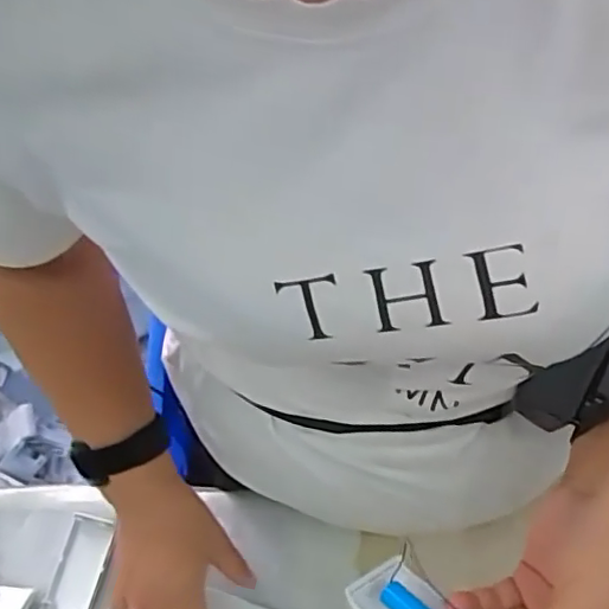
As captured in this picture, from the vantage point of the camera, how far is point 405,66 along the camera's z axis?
210mm

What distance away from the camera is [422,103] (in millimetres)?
214

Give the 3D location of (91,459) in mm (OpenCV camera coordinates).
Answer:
(-142, 108, 465)

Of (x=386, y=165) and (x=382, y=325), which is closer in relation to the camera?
(x=386, y=165)

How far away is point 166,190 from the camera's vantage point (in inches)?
9.39

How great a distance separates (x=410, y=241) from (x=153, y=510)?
331mm

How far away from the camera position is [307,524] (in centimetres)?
56.5

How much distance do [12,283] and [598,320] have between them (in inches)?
13.37

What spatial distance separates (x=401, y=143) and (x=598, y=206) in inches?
2.70

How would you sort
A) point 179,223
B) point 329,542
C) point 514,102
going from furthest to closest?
point 329,542
point 179,223
point 514,102

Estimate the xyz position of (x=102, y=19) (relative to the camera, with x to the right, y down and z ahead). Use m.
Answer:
(-0.058, -0.081, 0.219)

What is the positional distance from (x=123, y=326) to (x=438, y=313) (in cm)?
28.9

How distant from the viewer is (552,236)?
0.228 meters

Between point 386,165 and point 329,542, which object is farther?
point 329,542

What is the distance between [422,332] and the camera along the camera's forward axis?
0.821ft

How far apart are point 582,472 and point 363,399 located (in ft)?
0.384

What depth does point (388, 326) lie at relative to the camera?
0.826 feet

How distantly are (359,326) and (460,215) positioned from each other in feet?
0.180

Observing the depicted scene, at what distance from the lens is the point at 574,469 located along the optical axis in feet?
1.074

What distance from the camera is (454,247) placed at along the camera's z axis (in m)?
0.235

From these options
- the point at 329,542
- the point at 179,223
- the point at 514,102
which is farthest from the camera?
the point at 329,542

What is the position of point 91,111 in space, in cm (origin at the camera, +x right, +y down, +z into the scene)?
(-6.6, -5.9, 23.4)
